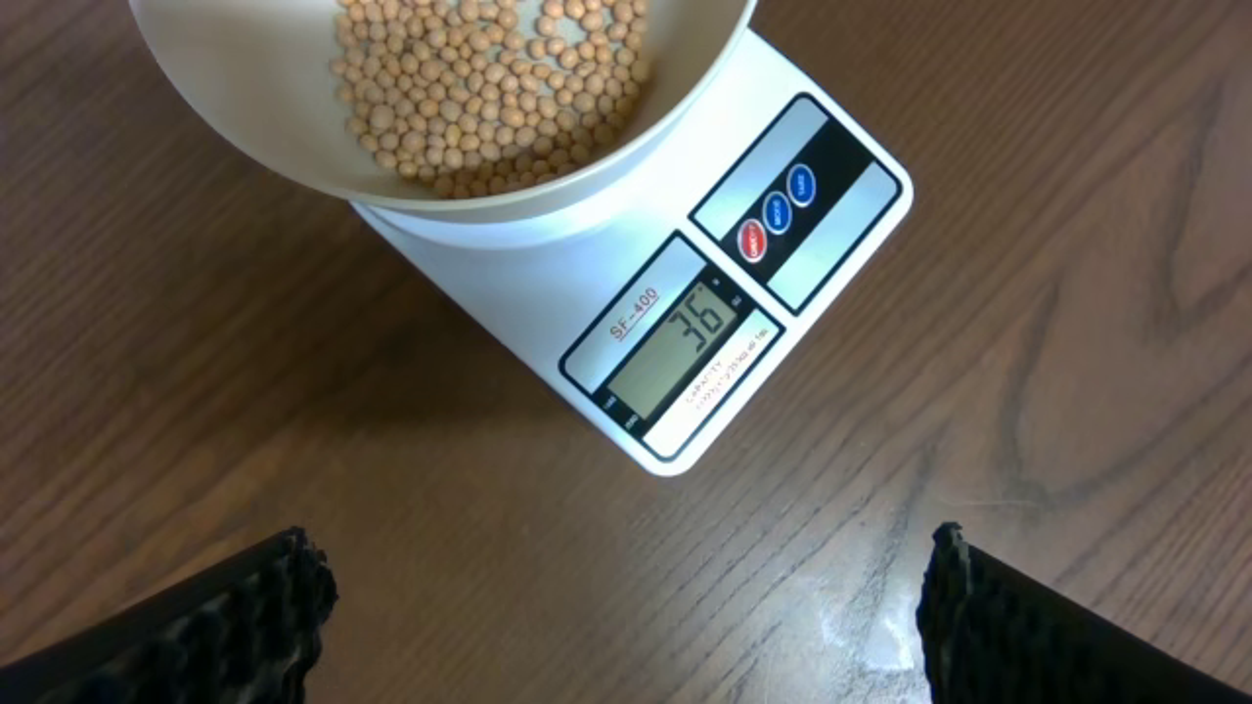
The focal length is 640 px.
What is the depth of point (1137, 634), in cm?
24.4
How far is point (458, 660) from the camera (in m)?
0.241
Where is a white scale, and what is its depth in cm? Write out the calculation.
Pixel: (654, 309)
Edge pixels: (511, 348), (775, 52)
Span in pixels = √((775 - 511)² + (348 - 52)²) = 397 px
True span ≈ 15.3 cm
Depth = focal length × true span / span in pixels = 640 × 15.3 / 397 = 24.7 cm
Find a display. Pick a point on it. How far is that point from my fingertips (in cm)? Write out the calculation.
Where the fingertips would meet: pixel (626, 577), depth ≈ 9.5 cm
Display: pixel (697, 323), depth ≈ 23.8 cm
Forward = object depth - fingertip depth = 23.8 - 9.5 = 14.3 cm
Right of the fingertips ≈ 2.5 cm
Down from the fingertips ≈ -4.5 cm
Straight-line distance = √(forward² + right² + down²) = √(14.3² + 2.5² + (-4.5)²) = 15.2 cm
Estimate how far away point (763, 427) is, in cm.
25.2
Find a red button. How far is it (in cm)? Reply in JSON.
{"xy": [750, 231], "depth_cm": 24.2}
